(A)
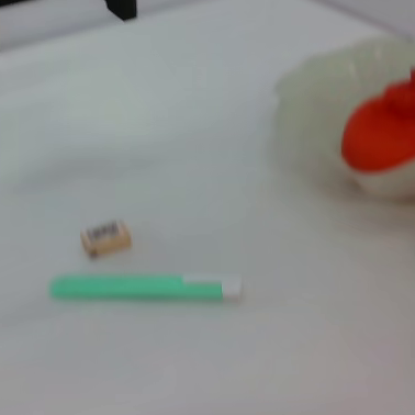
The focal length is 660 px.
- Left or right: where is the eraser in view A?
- left
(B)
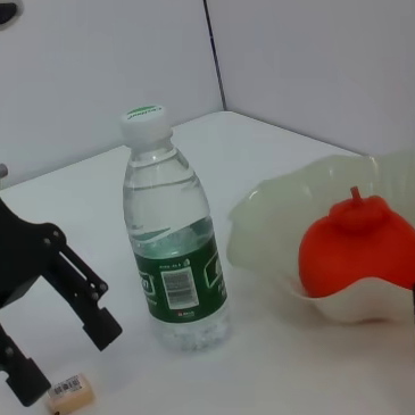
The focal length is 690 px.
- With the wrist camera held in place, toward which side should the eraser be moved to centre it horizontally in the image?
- right
